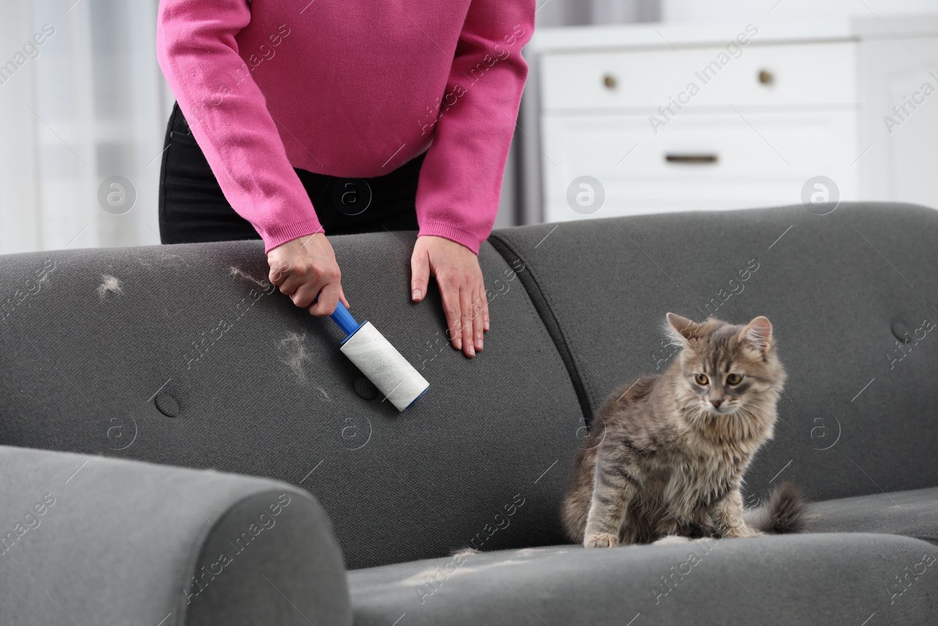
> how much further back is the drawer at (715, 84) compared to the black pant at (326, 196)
3.7 feet
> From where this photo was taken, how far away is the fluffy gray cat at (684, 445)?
5.4 feet
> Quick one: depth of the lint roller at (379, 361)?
5.6 feet
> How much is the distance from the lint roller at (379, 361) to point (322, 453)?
0.4 feet
